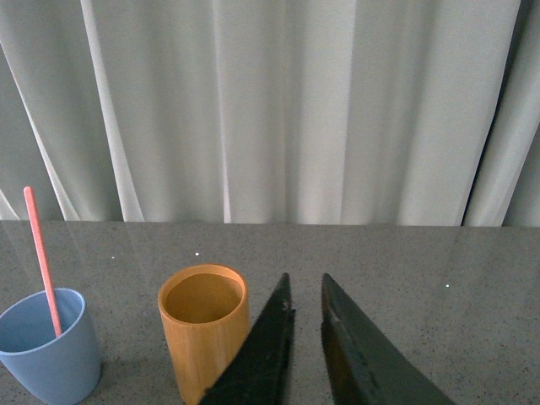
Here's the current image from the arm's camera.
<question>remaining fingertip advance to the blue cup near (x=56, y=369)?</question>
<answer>around 11.4 centimetres</answer>
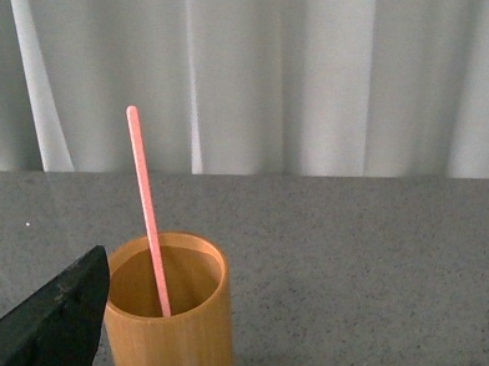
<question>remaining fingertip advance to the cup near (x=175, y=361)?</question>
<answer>around 11.4 centimetres</answer>
